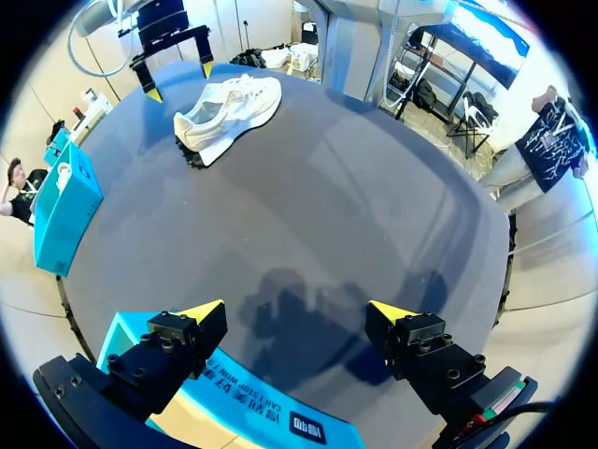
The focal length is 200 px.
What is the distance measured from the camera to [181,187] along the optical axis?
13.59 inches

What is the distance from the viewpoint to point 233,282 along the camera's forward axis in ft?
0.95

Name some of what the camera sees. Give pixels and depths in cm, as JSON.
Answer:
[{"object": "sneaker", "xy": [229, 111], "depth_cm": 31.3}]

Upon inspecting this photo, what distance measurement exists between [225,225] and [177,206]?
0.12 meters

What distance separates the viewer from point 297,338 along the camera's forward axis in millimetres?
263

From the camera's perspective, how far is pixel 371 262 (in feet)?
1.00

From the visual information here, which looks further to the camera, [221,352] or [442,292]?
[442,292]

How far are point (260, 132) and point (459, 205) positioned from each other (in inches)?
19.23

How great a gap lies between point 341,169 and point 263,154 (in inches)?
6.09

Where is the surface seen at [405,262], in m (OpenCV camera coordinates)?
(0.187, 0.058, 0.304)

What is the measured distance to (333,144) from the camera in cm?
38.2

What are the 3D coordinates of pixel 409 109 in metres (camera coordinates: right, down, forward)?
(1.210, -1.281, 1.587)

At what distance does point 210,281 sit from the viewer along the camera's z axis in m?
0.29

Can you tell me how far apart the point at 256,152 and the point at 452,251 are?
449 millimetres

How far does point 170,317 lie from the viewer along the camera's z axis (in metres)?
0.07

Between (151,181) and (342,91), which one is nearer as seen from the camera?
(151,181)

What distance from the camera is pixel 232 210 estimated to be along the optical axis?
1.078 feet

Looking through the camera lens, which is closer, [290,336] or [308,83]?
[290,336]
